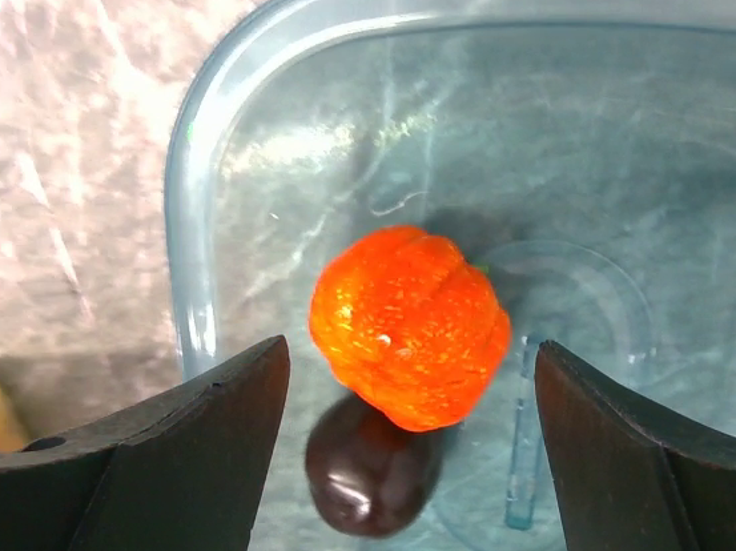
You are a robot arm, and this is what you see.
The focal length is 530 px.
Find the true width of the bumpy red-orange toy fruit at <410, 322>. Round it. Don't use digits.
Seven centimetres
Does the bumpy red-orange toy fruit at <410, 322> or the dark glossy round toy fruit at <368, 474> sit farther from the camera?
The dark glossy round toy fruit
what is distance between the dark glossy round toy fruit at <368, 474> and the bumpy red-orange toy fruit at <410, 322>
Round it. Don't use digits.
Eight centimetres
